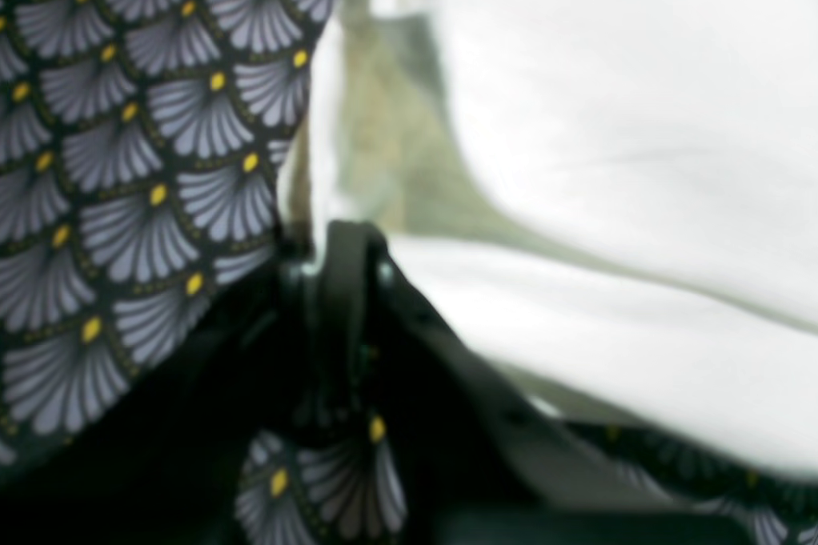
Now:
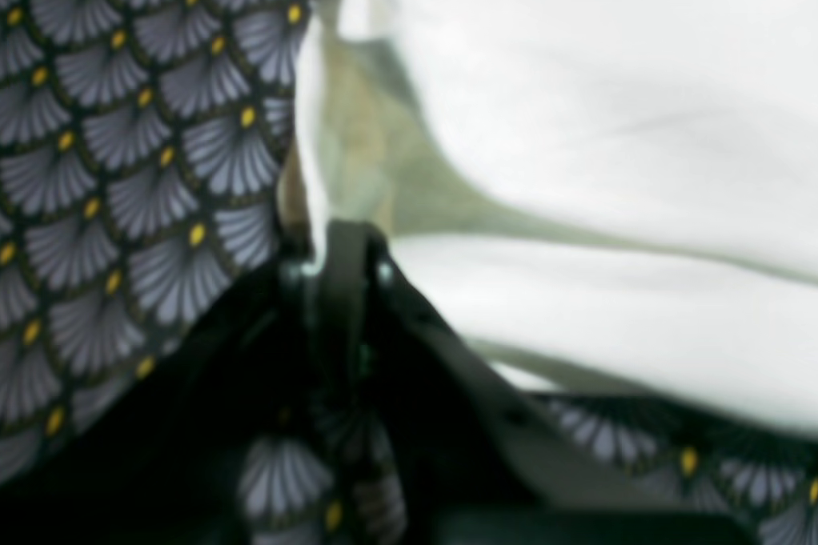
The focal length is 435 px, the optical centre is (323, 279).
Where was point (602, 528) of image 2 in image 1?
on the gripper
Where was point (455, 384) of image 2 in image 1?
on the gripper
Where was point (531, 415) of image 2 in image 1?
on the gripper
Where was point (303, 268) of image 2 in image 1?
on the gripper
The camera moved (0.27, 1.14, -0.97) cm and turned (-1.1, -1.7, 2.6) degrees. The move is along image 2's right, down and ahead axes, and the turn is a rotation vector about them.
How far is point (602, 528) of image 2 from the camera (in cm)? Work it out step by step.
Match in image 1: it moves with the camera, so can't triangulate
Estimated depth ≈ 3.9 cm
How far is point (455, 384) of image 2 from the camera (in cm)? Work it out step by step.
Match in image 1: it moves with the camera, so can't triangulate
Estimated depth ≈ 6.9 cm
